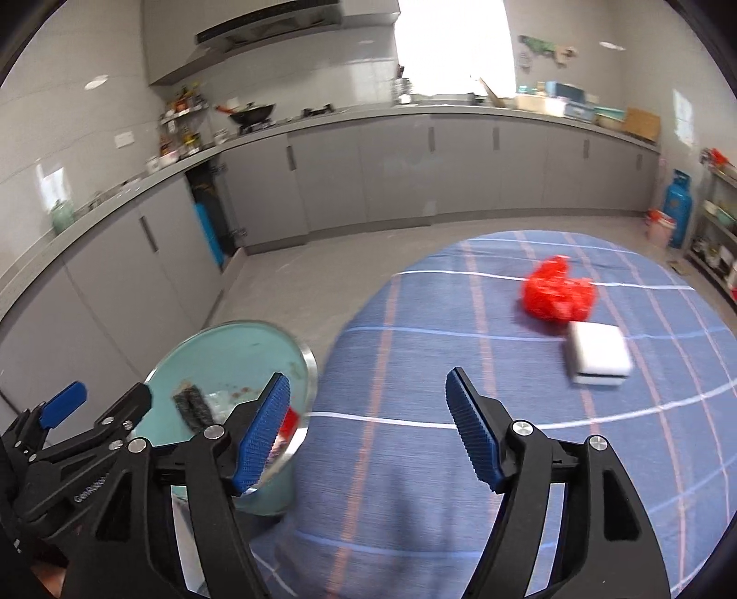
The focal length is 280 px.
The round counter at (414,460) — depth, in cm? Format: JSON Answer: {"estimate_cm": 16.3}
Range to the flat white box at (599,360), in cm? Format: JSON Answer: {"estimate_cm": 17.1}
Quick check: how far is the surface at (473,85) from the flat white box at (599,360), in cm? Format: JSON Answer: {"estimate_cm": 223.9}
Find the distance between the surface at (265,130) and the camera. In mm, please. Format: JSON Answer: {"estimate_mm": 1314}
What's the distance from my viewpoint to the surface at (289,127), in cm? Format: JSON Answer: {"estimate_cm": 132.4}
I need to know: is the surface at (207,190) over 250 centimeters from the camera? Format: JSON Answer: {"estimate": false}
